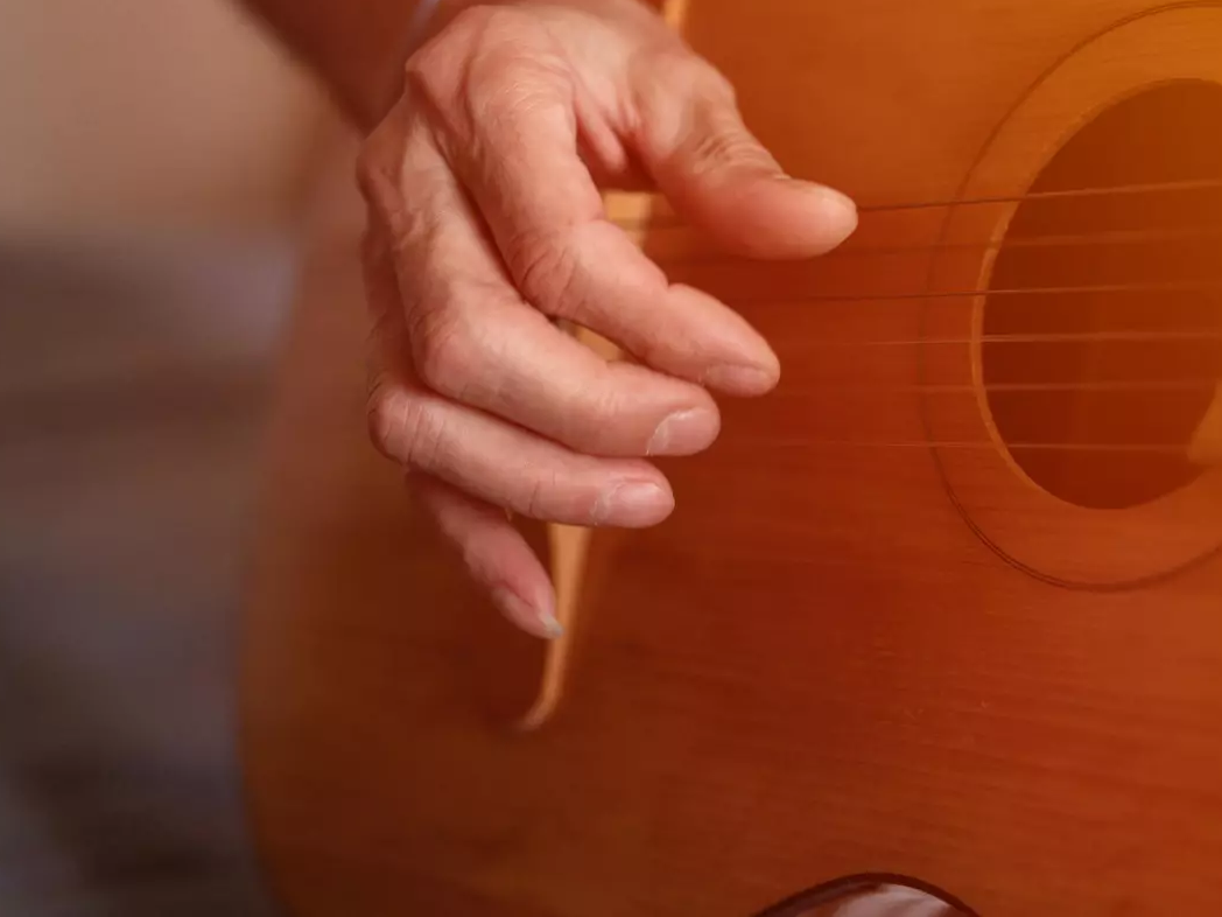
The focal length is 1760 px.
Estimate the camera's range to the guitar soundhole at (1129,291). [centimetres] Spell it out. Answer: Forty-two centimetres.
